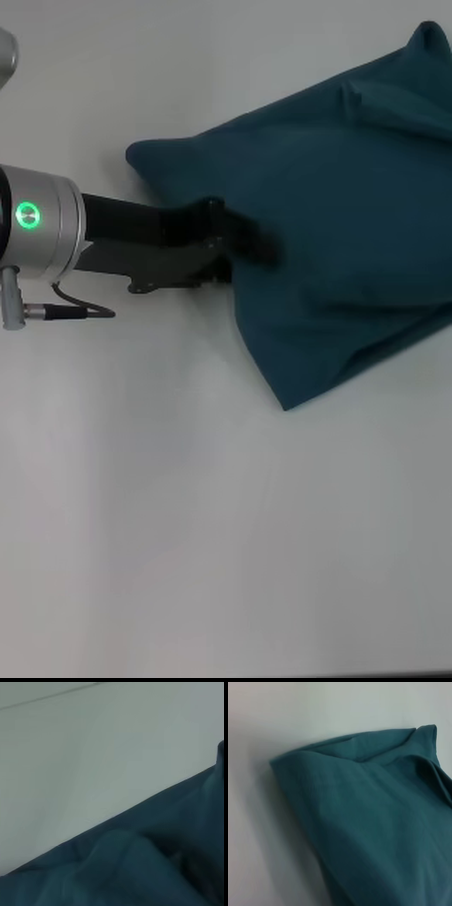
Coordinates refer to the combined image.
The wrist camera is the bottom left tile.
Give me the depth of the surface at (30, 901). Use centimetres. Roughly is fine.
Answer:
About 42cm.
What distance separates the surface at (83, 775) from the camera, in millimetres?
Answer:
The camera is 460mm from the surface at (83, 775).
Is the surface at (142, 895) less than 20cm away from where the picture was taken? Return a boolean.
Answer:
false
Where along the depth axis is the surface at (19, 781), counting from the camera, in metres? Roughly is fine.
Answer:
0.51m or so.
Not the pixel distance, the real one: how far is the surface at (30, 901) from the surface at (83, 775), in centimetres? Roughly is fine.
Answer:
12cm or so.
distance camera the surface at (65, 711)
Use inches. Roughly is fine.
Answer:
Around 20in.
